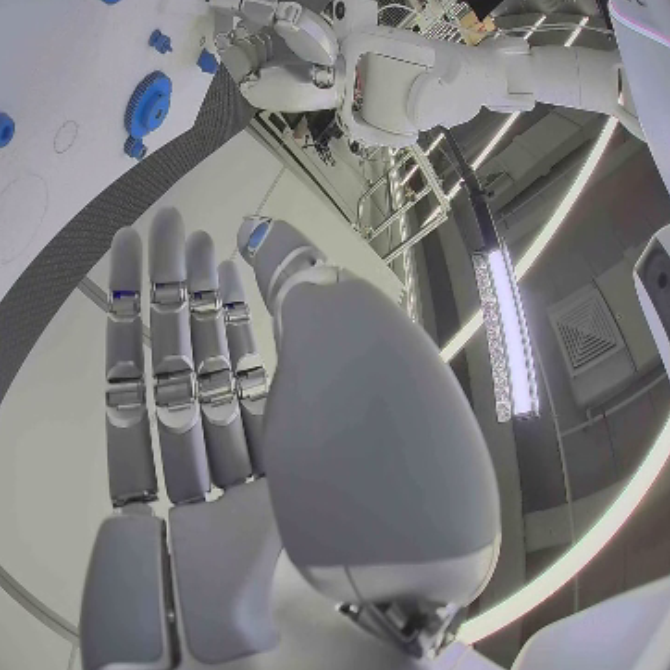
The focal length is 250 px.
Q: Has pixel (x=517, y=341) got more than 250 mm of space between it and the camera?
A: Yes.
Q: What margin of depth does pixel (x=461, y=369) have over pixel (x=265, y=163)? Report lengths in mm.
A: 1322 mm.
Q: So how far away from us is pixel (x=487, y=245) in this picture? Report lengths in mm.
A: 645 mm.
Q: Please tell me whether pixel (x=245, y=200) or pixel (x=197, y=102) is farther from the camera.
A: Pixel (x=245, y=200).
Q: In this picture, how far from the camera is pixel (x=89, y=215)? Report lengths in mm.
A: 192 mm.
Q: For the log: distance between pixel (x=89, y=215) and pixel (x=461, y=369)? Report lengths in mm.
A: 2965 mm.
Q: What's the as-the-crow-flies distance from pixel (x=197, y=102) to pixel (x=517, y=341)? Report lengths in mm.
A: 810 mm.
